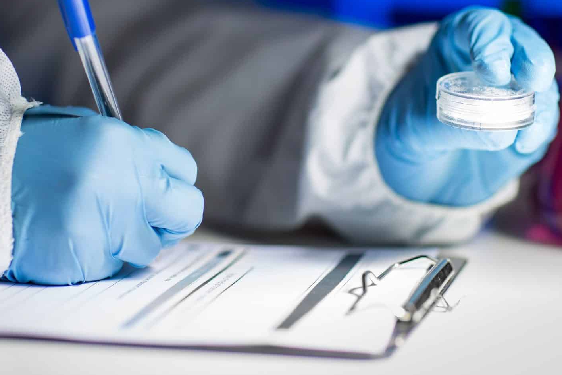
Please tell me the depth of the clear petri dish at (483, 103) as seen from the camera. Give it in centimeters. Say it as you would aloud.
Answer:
Fifty-seven centimetres
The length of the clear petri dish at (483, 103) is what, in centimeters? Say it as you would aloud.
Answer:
Five centimetres
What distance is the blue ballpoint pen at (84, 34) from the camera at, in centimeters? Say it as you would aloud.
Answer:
Sixty-one centimetres
